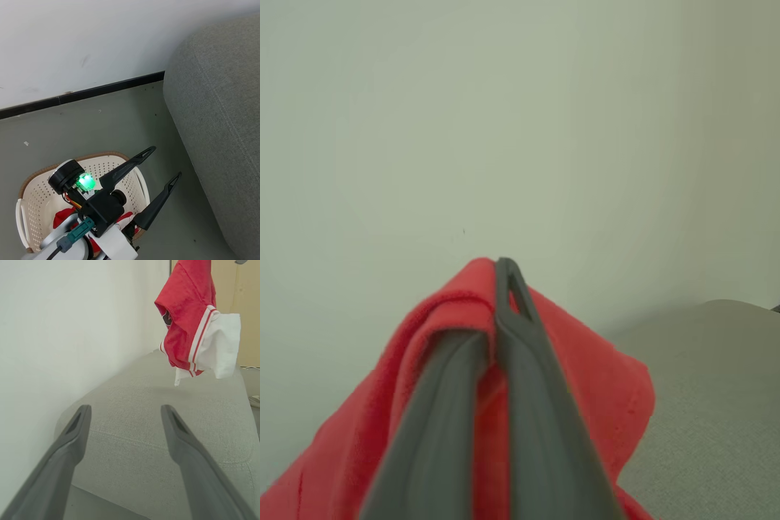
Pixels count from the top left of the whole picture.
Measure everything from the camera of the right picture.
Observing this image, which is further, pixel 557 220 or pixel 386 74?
pixel 557 220

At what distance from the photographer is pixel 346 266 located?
0.436 meters

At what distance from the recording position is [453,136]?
456 millimetres

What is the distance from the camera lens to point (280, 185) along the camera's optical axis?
0.371 m

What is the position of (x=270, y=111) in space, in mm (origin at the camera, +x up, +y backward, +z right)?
(156, -343, -260)

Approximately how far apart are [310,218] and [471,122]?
235 millimetres

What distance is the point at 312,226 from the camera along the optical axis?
1.317 feet

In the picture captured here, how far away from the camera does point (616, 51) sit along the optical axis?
533 mm

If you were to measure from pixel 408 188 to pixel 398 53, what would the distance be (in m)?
0.154

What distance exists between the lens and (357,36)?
359 millimetres

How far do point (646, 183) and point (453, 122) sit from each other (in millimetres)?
363

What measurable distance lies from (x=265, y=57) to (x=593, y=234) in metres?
0.511

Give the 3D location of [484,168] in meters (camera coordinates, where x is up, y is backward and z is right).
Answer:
(0.127, -0.492, -0.049)

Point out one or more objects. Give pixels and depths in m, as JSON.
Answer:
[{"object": "wall", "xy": [301, 144], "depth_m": 0.369}]

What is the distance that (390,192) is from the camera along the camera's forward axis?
43.8cm

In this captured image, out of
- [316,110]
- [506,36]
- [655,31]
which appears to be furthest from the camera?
[655,31]

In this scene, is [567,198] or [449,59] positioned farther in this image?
[567,198]

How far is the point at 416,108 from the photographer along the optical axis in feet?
1.382
